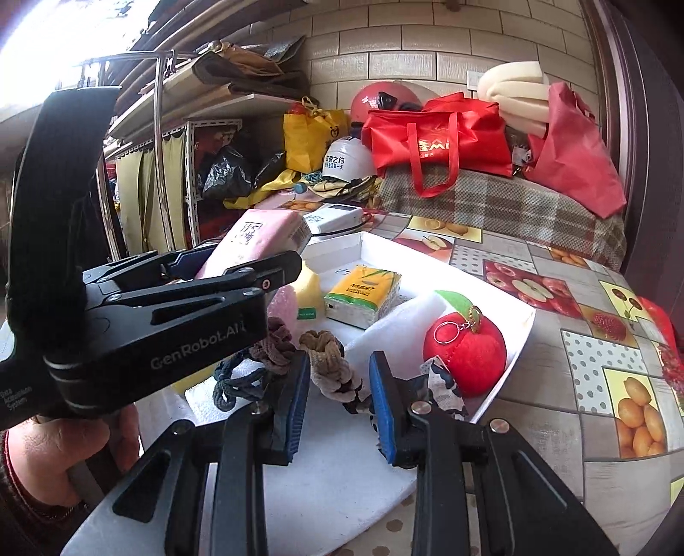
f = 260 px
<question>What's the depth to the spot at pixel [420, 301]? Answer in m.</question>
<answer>0.204 meters.</answer>
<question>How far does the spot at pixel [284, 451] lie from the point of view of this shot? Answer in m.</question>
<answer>0.063 meters.</answer>
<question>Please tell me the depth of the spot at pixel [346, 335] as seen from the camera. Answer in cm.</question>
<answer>23.3 centimeters.</answer>
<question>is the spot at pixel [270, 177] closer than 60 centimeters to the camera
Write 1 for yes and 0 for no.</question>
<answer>0</answer>
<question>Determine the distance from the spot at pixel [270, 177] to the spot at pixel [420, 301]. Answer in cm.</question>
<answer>88.2 centimeters.</answer>
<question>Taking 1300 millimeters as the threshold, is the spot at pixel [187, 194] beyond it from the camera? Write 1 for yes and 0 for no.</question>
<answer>0</answer>
